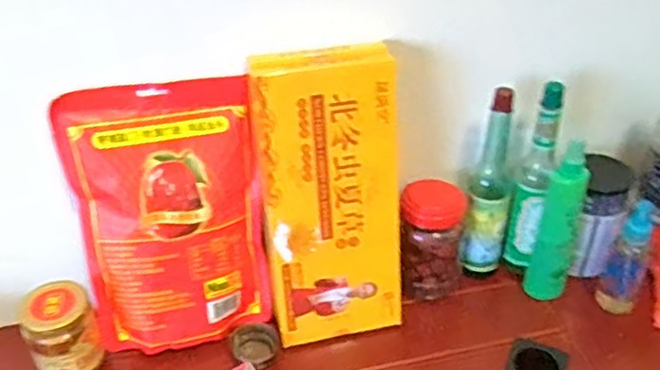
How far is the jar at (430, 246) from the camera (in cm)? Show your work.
Edges: (431, 178), (431, 300)
True span ≈ 13.7 cm
Span in the image = 300 − 178 = 122 px
Focal length ≈ 670 px
Distance = focal length × true span ÷ span in the image = 670 × 13.7 ÷ 122 = 75.2 cm
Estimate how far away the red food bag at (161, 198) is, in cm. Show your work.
Edges: (145, 83), (177, 348)
True span ≈ 26.8 cm
Span in the image = √((177 − 145)² + (348 − 83)²) = 267 px
Distance = focal length × true span ÷ span in the image = 670 × 26.8 ÷ 267 = 67.3 cm
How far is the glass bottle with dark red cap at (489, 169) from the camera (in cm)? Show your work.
Edges: (503, 86), (478, 274)
True span ≈ 20.8 cm
Span in the image = √((503 − 478)² + (274 − 86)²) = 190 px
Distance = focal length × true span ÷ span in the image = 670 × 20.8 ÷ 190 = 73.3 cm
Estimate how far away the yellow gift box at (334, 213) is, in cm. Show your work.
Edges: (318, 48), (349, 335)
True span ≈ 29.2 cm
Span in the image = √((349 − 318)² + (335 − 48)²) = 289 px
Distance = focal length × true span ÷ span in the image = 670 × 29.2 ÷ 289 = 67.7 cm
